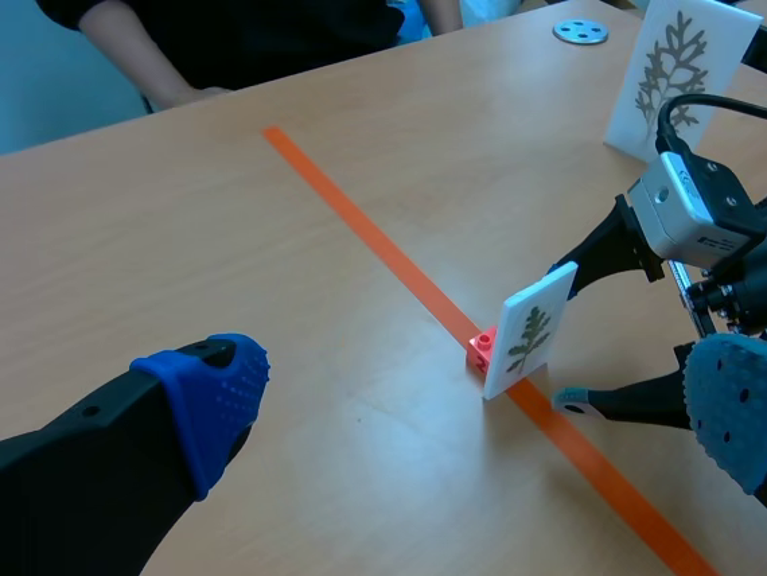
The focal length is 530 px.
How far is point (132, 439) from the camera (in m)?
0.079
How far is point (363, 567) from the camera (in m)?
0.287
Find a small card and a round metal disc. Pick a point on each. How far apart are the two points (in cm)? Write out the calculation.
Small card: at (530, 319), depth ≈ 30.9 cm
Round metal disc: at (581, 32), depth ≈ 72.8 cm
Gap across the image ≈ 43.6 cm
Depth gap = 72.8 − 30.9 = 41.9 cm
Distance = √(gap across the image² + depth gap²) = √(43.6² + 41.9²) = 60.5 cm
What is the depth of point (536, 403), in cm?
35.5
